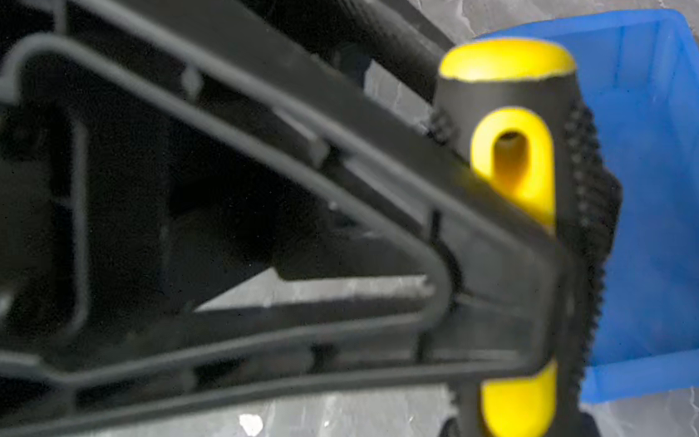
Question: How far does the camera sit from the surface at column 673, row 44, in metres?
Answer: 0.283m

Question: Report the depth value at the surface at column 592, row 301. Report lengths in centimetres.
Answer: 7.0cm

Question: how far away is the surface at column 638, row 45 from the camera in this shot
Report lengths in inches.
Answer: 11.9in

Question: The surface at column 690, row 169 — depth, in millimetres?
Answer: 287mm

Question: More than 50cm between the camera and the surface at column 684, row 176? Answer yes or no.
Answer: No

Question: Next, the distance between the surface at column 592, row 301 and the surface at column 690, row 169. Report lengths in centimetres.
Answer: 27.4cm

